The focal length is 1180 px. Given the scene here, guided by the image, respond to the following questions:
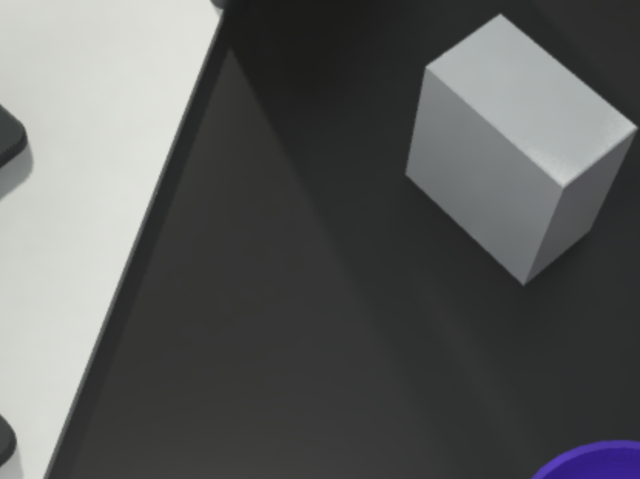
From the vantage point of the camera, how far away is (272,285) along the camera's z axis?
54.0 cm

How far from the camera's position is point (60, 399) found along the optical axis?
0.50m

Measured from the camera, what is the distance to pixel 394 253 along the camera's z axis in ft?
1.81

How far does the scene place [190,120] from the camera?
0.58m

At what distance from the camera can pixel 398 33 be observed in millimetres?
615

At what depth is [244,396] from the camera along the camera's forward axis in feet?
1.69

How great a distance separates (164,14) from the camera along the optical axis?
0.61m

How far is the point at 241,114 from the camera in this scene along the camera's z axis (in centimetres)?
58.6

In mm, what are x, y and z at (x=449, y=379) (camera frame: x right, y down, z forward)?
(57, 61, 521)

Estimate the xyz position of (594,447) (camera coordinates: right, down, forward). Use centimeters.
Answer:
(10.9, 8.3, 47.7)

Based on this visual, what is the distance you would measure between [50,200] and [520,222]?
0.22 metres
